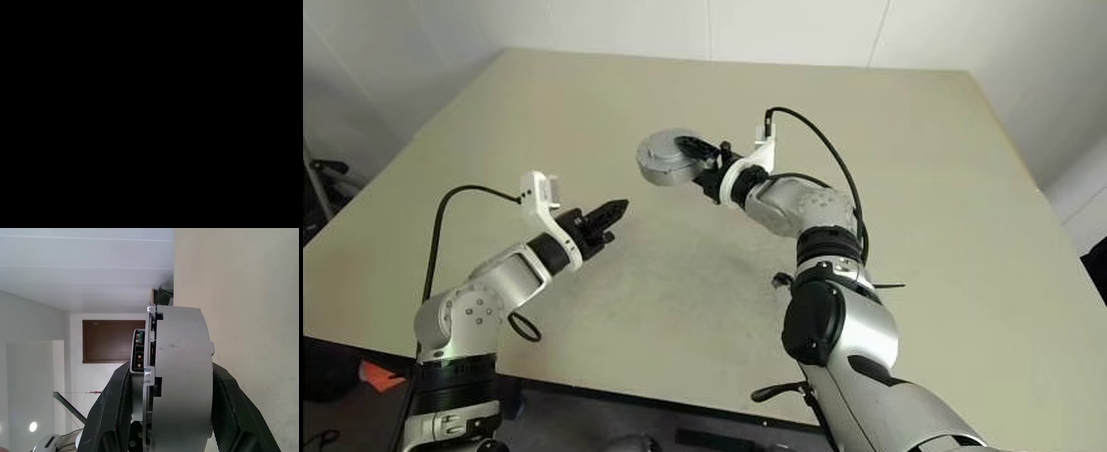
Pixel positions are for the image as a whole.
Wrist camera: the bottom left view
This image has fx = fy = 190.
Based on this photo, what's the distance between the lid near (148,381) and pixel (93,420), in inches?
1

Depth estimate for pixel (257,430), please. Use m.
0.06

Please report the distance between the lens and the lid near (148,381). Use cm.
7

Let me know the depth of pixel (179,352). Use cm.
7

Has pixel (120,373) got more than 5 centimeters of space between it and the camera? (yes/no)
yes

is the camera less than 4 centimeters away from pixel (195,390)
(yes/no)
no

